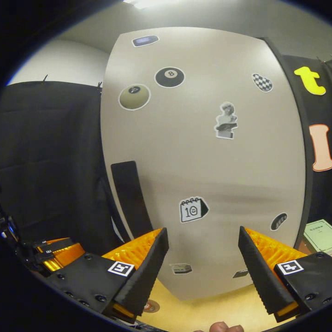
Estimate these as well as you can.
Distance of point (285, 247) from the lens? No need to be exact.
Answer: about 7 cm
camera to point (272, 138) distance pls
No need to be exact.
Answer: about 20 cm
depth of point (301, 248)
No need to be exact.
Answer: about 32 cm
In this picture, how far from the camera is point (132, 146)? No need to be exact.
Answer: about 21 cm
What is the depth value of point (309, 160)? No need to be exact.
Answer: about 19 cm
